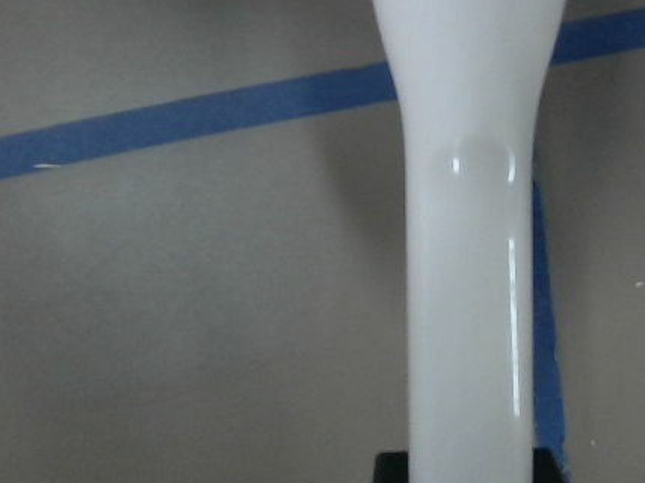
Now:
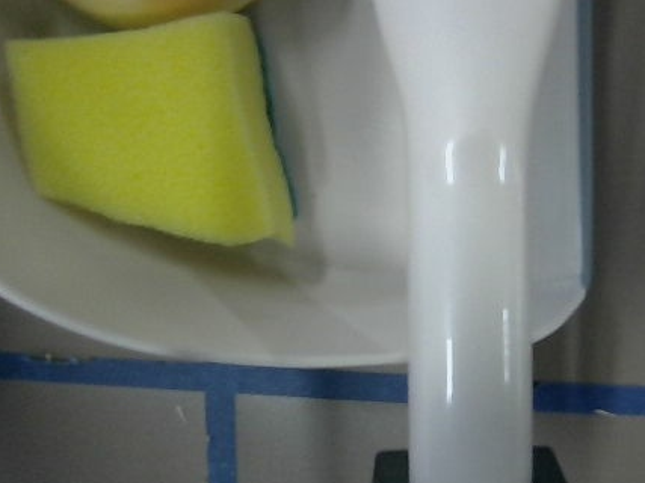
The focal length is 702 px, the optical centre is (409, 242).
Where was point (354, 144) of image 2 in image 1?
out of view
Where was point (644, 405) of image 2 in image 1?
[111, 143]
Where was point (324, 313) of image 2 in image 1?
out of view
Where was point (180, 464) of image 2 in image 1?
out of view
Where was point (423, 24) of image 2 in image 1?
moved
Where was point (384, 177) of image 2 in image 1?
out of view
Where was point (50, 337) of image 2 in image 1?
out of view
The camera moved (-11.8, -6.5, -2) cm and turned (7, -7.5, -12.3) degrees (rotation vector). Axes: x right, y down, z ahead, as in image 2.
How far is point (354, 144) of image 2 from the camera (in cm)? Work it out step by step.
Match in image 1: out of view, so can't triangulate
Depth by eye ≈ 19.2 cm
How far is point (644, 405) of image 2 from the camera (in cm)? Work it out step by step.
Match in image 1: (111, 143)
Lens distortion: small
With the camera's turn undone = (111, 143) rotated by (-7, 7.5, 12.3) degrees = (234, 183)
Parallax in x = 234 - 644 = -410 px
Pixels from centre = 234 - 409 = -175 px
Depth = (focal length × move right - pixels from centre × move ahead) / parallax = (702 × (-11.8) - (-175) × (-2)) / (-410) = (-8283.6 - 350) / (-410) = -8633.6 / (-410) = 21.1 cm
